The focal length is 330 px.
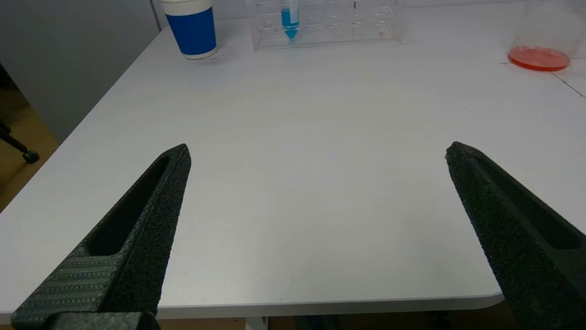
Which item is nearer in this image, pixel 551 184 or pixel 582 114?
pixel 551 184

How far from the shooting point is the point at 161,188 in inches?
3.76

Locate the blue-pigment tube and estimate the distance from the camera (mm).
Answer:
(290, 13), 508 mm

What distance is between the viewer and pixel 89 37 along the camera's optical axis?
762mm

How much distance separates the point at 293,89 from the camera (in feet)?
1.383

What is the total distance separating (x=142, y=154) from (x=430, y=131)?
0.302m

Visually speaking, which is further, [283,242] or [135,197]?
[283,242]

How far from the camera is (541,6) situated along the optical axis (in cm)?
38.1

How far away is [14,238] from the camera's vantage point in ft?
0.900

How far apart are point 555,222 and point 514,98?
35.3 centimetres

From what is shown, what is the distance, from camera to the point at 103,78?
838mm

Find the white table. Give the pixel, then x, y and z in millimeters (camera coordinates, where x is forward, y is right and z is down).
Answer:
(305, 175), at (301, 12, 9)

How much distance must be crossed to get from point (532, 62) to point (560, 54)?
0.099 feet

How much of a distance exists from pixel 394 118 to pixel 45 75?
910 mm

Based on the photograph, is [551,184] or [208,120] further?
[208,120]

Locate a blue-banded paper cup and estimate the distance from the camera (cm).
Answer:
[191, 20], 47.5 cm

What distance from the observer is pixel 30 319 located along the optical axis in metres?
0.061

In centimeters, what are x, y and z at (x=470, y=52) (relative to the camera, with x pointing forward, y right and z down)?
(46.3, 25.6, -16.2)

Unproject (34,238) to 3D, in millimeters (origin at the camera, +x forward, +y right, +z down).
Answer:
(271, -215, 61)

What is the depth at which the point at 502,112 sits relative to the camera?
1.142ft
